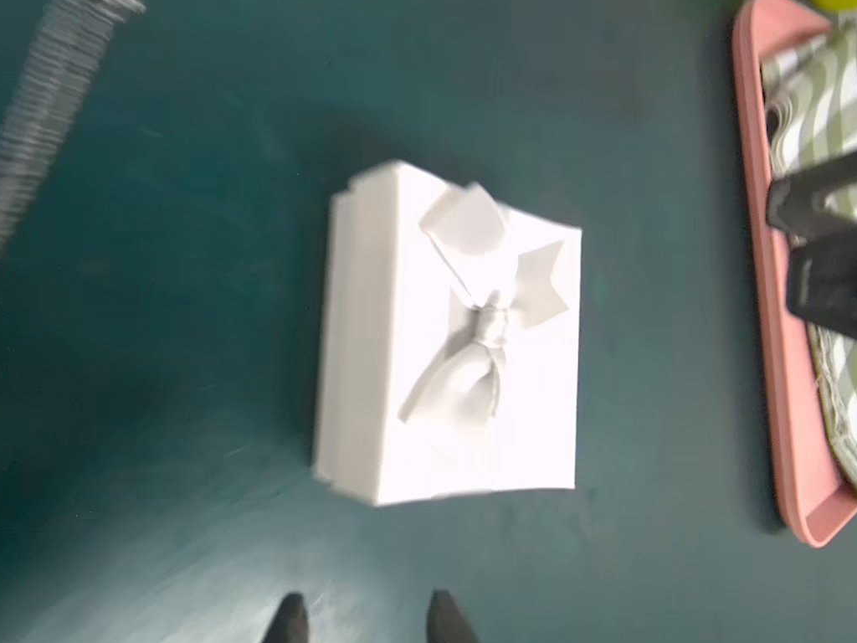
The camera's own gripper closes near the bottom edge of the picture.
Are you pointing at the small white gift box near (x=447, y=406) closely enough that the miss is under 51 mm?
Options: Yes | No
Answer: Yes
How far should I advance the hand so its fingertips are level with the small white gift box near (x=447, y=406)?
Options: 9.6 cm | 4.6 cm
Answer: 4.6 cm
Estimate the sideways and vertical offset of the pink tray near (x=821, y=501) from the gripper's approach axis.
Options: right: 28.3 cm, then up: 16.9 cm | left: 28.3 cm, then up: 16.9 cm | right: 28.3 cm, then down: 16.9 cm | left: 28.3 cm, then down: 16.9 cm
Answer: right: 28.3 cm, then down: 16.9 cm
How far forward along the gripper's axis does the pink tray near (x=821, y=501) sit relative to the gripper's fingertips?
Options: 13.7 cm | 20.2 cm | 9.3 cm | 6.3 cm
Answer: 20.2 cm
